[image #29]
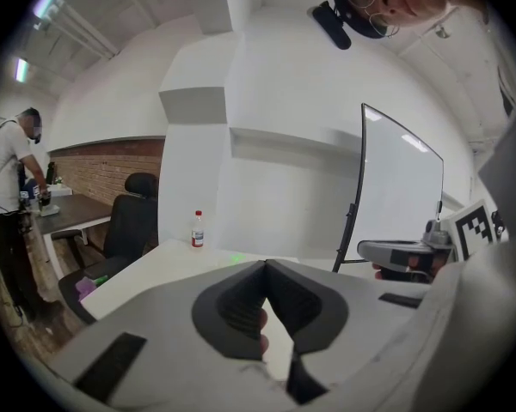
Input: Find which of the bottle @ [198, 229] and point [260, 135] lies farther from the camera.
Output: point [260, 135]
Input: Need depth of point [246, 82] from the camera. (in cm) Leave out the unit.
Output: 61.2
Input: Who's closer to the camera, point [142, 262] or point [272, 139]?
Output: point [142, 262]
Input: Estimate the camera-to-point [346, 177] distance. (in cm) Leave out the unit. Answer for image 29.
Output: 87.1
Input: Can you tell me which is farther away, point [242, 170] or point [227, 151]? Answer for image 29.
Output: point [242, 170]
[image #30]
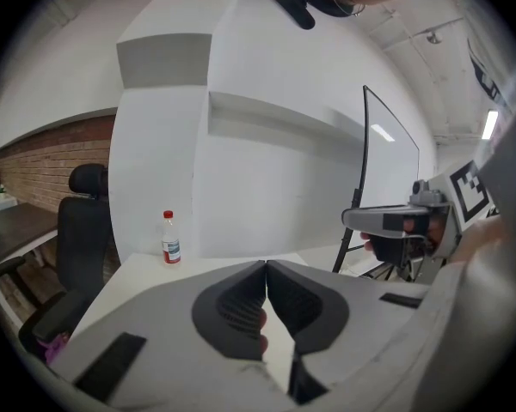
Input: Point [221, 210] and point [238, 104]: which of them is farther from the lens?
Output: point [221, 210]
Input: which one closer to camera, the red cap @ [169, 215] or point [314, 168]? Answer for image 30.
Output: red cap @ [169, 215]
